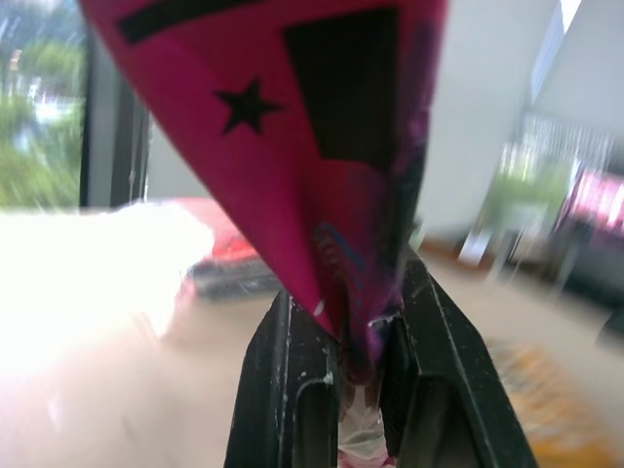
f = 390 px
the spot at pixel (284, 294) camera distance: 2.7 inches.
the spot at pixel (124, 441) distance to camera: 10.2 inches.
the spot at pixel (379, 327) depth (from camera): 2.5 inches.
